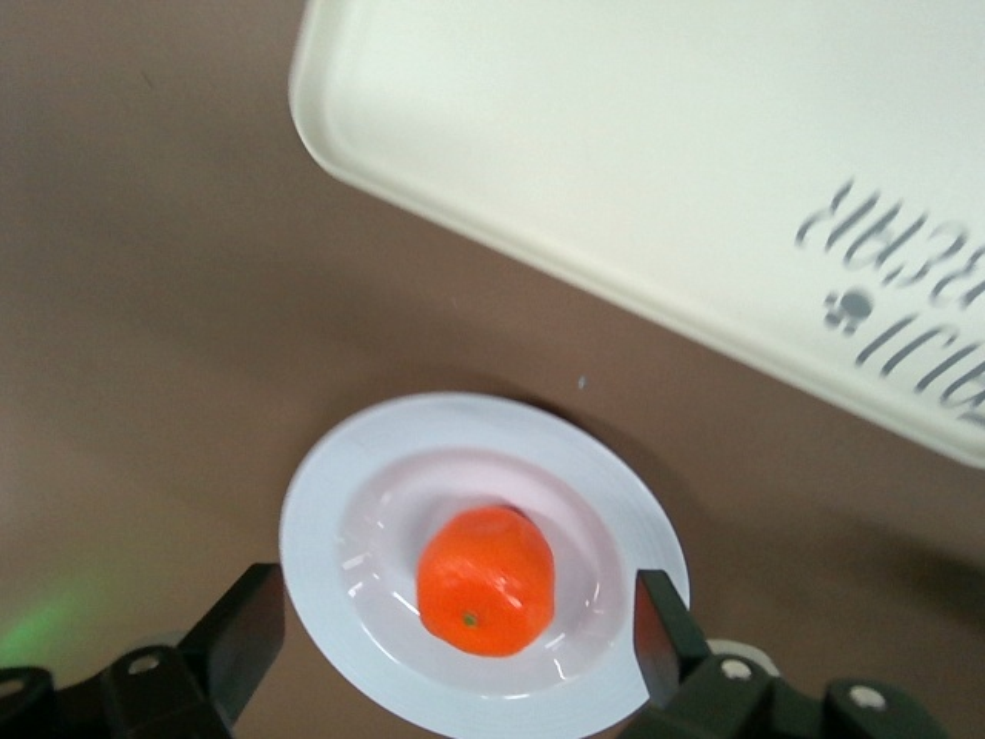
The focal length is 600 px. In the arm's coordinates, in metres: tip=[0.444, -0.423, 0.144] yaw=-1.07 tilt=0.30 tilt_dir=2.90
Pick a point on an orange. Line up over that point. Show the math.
Orange: pixel (487, 565)
Where the gripper would land: (528, 430)
Error right in the image ≈ -0.017 m
Error up in the image ≈ -0.059 m
Image right, in the arm's axes = (cos(yaw), sin(yaw)) = (cos(-1.07), sin(-1.07)) = (0.480, -0.877)
Image up, in the arm's axes = (-sin(yaw), cos(yaw)) = (0.877, 0.480)
Move = error right × image right + error up × image up = -0.017 × (0.480, -0.877) + (-0.059) × (0.877, 0.480) = (-0.060, -0.013) m
Goal = tip + move = (0.444, -0.423) + (-0.060, -0.013) = (0.384, -0.436) m
Length of the move = √((-0.060)² + (-0.013)²) = 0.061 m
Lined up to begin with (within 0.02 m)? 0.061 ≥ 0.02, so no
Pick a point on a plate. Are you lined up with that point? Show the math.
Plate: pixel (416, 461)
Where the gripper would land: (528, 430)
Error right in the image ≈ -0.060 m
Error up in the image ≈ -0.025 m
Image right, in the arm's axes = (cos(yaw), sin(yaw)) = (cos(-1.07), sin(-1.07)) = (0.480, -0.877)
Image up, in the arm's axes = (-sin(yaw), cos(yaw)) = (0.877, 0.480)
Move = error right × image right + error up × image up = -0.060 × (0.480, -0.877) + (-0.025) × (0.877, 0.480) = (-0.051, 0.041) m
Goal = tip + move = (0.444, -0.423) + (-0.051, 0.041) = (0.393, -0.382) m
Length of the move = √((-0.051)² + 0.041²) = 0.065 m
Lined up (within 0.02 m)? 0.065 ≥ 0.02, so no
